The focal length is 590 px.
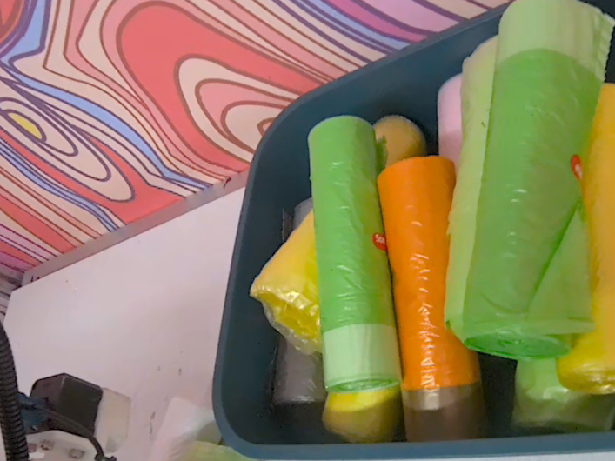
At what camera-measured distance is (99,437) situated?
330mm

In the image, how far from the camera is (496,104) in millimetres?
266

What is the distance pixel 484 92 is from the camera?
0.310 metres

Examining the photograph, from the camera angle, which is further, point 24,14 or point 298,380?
point 24,14

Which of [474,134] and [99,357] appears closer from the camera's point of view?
[474,134]

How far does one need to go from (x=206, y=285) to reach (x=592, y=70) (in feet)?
1.257

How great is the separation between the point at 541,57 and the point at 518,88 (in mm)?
15

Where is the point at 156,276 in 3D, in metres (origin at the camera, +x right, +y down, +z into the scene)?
(-0.147, 0.047, 0.608)

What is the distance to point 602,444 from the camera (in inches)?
8.59

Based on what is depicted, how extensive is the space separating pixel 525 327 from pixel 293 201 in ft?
0.897

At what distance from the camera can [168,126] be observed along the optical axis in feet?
1.938

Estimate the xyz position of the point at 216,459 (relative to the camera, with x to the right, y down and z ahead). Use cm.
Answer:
(-6.3, 15.0, 40.0)

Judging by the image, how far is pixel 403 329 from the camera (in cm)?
32.1

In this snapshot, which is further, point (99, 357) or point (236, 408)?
point (99, 357)

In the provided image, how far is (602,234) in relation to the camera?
9.67 inches

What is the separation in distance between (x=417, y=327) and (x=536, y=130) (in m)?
0.118

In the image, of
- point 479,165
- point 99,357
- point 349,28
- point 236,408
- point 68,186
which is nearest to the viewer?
point 479,165

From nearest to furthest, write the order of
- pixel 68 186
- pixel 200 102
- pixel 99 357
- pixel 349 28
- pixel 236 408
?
1. pixel 236 408
2. pixel 349 28
3. pixel 200 102
4. pixel 99 357
5. pixel 68 186

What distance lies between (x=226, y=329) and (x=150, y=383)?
18.3 cm

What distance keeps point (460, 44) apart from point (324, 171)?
0.121 meters

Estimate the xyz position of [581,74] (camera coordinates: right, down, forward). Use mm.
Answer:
(120, -62, 256)

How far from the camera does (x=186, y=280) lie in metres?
0.575

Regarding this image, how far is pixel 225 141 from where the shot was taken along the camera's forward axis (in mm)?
595
